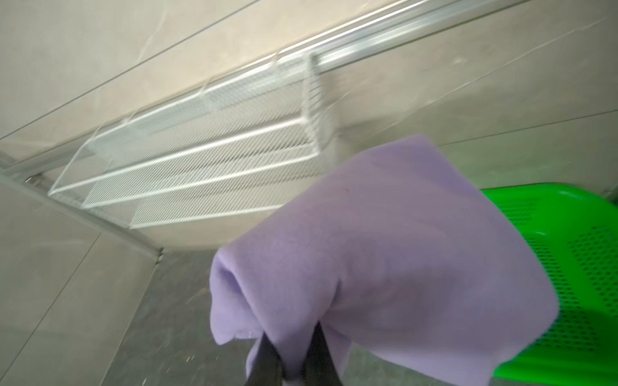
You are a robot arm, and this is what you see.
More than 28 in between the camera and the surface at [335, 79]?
No
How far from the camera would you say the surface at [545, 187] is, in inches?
Relative to the camera, the surface at [545, 187] sits at a depth of 14.6 in.
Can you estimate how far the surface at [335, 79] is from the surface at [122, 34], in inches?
The actual distance between the surface at [122, 34] and the surface at [335, 79] is close to 10.7 in.
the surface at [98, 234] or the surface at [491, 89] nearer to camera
In the comparison between the surface at [98, 234] and the surface at [491, 89], the closer to the camera is the surface at [491, 89].
